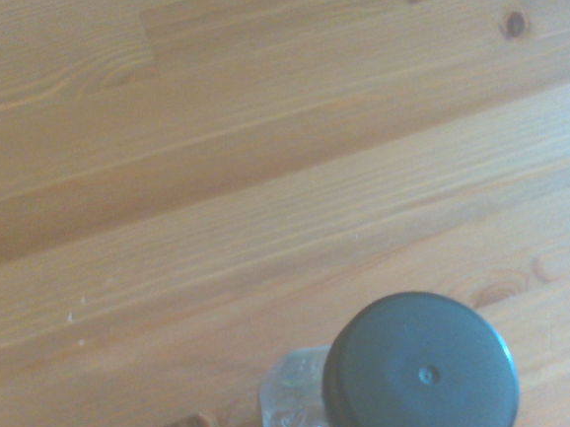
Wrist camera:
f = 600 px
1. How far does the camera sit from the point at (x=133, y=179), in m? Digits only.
0.336
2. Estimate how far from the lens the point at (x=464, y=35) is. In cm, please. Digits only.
38.3
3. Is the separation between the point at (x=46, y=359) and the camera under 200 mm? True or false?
False.
